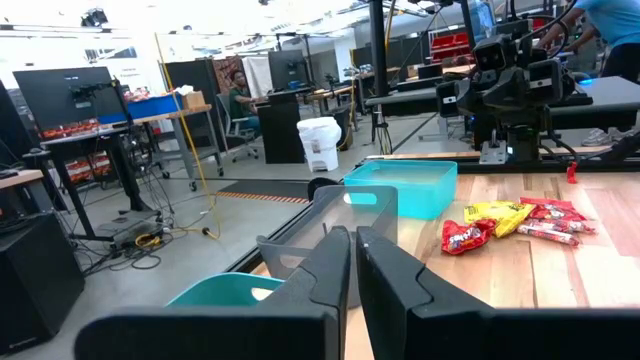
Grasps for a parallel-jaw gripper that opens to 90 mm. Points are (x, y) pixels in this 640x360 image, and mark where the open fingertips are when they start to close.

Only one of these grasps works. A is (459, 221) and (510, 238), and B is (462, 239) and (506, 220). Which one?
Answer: A

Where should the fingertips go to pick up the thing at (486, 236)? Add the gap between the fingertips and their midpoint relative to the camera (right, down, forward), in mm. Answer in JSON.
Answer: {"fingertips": [[458, 220], [513, 236]], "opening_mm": 85, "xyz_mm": [236, 66, 471]}

